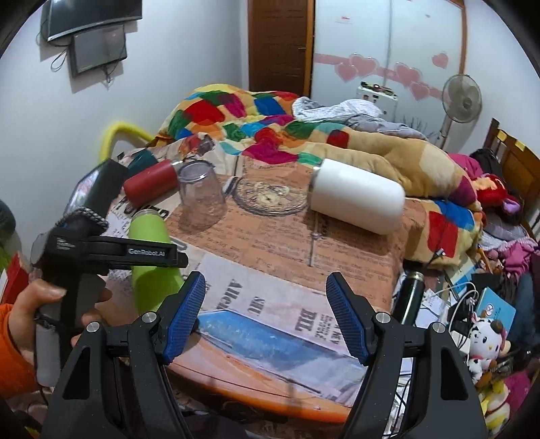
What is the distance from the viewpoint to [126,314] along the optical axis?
21.8 cm

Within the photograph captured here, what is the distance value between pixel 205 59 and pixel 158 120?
0.903 metres

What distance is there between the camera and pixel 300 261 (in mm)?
272

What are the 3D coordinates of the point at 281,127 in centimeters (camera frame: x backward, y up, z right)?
(-75.8, 37.8, 7.1)

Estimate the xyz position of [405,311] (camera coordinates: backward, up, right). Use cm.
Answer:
(-32.3, -17.8, 28.7)

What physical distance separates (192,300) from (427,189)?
0.657 m

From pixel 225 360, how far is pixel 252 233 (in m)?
0.181

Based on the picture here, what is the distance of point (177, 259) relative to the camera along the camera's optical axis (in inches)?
6.93

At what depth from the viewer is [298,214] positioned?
329 millimetres

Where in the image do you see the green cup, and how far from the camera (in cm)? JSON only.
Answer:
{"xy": [150, 227], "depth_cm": 23.9}

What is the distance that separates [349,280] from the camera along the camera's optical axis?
0.249 meters

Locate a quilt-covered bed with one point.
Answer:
(270, 114)

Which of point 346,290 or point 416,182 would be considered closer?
point 346,290

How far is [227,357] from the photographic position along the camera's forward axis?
192 mm

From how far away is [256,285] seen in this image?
25.2 cm

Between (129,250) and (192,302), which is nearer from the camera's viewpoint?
(192,302)

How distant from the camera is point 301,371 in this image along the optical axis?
0.587ft

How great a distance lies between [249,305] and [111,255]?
16.5cm
